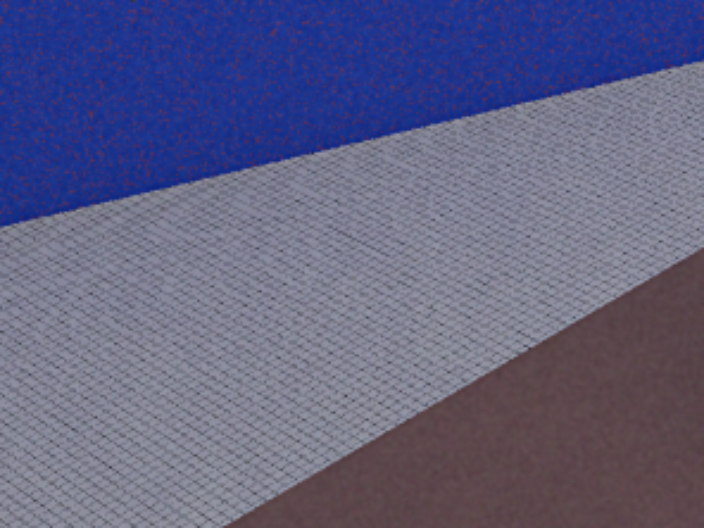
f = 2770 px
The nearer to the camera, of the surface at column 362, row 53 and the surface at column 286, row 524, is the surface at column 286, row 524.
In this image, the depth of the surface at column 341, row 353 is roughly 2.65 m.
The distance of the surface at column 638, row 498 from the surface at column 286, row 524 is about 0.16 m.
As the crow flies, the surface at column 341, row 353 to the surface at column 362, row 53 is 0.45 m.
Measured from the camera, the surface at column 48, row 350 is 2.77 m away.
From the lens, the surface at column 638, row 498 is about 1.25 m away.
